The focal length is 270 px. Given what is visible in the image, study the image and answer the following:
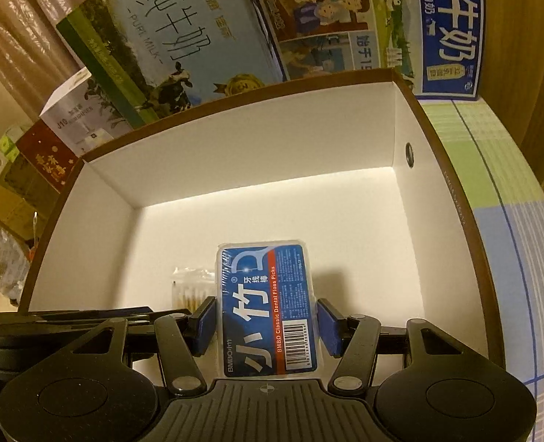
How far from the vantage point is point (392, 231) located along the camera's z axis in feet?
0.766

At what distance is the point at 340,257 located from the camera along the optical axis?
0.774 ft

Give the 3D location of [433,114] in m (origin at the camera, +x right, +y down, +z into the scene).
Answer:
(0.211, -0.142, 0.298)

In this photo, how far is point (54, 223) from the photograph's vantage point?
22.3 centimetres

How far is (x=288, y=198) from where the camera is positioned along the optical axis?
285mm

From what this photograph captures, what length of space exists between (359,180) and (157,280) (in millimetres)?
241

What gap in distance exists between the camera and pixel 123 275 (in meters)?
0.299

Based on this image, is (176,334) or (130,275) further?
(130,275)

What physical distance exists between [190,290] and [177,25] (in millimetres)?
272

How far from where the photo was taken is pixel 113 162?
27.2cm

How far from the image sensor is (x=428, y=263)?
0.178m

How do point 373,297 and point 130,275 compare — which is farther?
point 130,275

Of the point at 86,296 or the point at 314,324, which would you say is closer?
the point at 314,324

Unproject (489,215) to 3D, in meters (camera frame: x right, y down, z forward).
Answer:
(0.215, -0.009, 0.209)

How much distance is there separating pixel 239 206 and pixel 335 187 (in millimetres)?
105

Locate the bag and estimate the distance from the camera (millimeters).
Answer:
(190, 285), 241 millimeters

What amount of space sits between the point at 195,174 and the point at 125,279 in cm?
15.2

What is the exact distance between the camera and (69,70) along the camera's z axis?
0.947m
